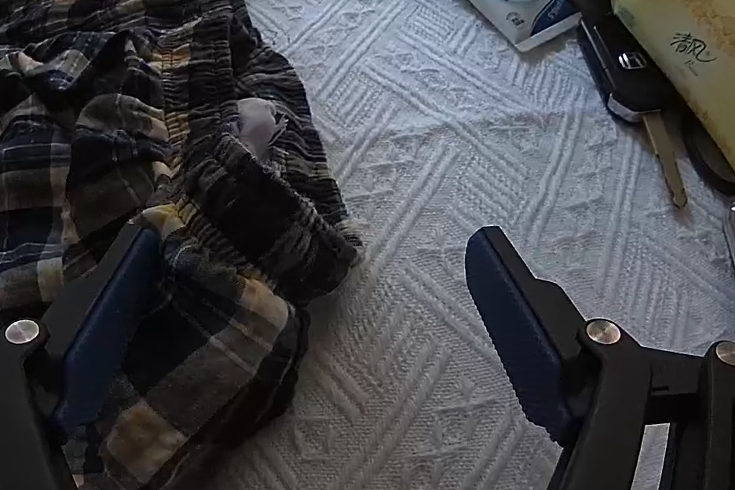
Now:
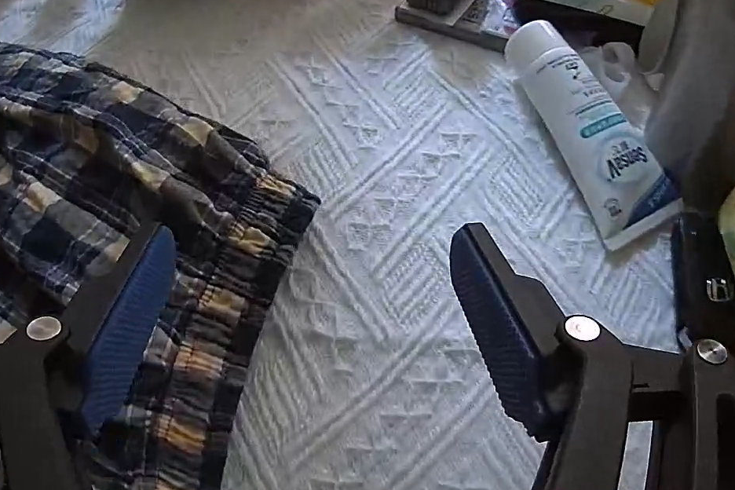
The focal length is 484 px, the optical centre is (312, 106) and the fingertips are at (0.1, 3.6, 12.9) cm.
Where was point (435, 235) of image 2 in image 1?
[364, 63]
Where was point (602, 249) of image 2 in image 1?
[515, 53]
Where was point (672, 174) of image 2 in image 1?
out of view
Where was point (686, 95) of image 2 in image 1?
out of view
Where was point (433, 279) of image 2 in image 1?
[368, 93]
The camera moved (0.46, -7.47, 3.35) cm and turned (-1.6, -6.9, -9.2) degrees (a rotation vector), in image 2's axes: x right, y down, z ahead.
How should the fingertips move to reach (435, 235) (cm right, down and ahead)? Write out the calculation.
Match in image 1: (364, 63)
Lens distortion: small
Without the rotation = (364, 63) rotated by (1.6, 6.9, 9.2) degrees = (432, 62)
Disparity in y = 62 - 235 = -173 px
Pixels from centre = 62 - 106 = -44 px
Depth = (focal length × move down - pixels from centre × move ahead) / disparity = (484 × (-7.47) - (-44) × 3.35) / (-173) = (-3615.48 - (-147.4)) / (-173) = -3468.08 / (-173) = 20.0 cm
Right of the camera ≈ 5.4 cm
Down from the camera ≈ 5.6 cm
From the fingertips = (right, down, depth) - fingertips = (5.4, 5.6, 20.0) - (0.1, 3.6, 12.9) = (5.3, 2.0, 7.1) cm
Between the fingers? no
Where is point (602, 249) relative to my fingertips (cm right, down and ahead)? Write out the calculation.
Match in image 1: (515, 53)
Lens distortion: too large to triangulate
Estimated depth ≈ 17.5 cm
Right of the camera ≈ 12.5 cm
Down from the camera ≈ 6.2 cm
From the fingertips = (right, down, depth) - fingertips = (12.5, 6.2, 17.5) - (0.1, 3.6, 12.9) = (12.4, 2.6, 4.6) cm
Between the fingers? no
